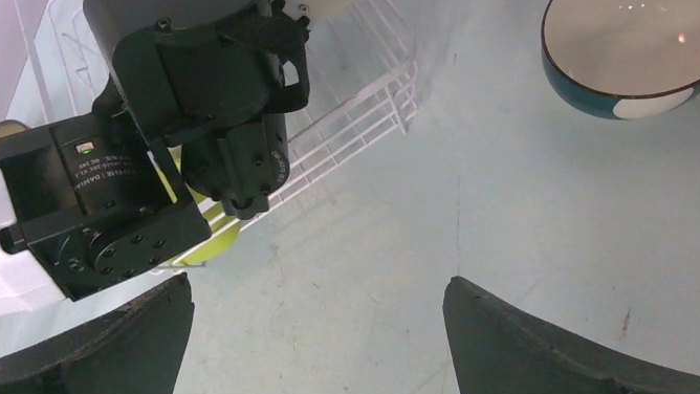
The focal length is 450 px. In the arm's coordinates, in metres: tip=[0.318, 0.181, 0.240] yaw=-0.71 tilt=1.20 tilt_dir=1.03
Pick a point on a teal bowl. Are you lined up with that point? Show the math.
Teal bowl: at (642, 39)
Spot straight below the gripper: (439, 328)
Error right in the picture ≈ 0.163 m
Error up in the picture ≈ 0.200 m
Picture right, in the arm's axes = (cos(yaw), sin(yaw)) = (cos(-0.71), sin(-0.71)) = (0.758, -0.652)
Picture up, in the arm's axes = (-sin(yaw), cos(yaw)) = (0.652, 0.758)
Move = error right * picture right + error up * picture up = 0.163 * (0.758, -0.652) + 0.200 * (0.652, 0.758) = (0.254, 0.045) m
Target = tip + move = (0.318, 0.181) + (0.254, 0.045) = (0.572, 0.226) m
Distance to move = sqrt(0.254^2 + 0.045^2) = 0.258 m
Lined up (within 0.02 m)? 0.258 >= 0.02, so no
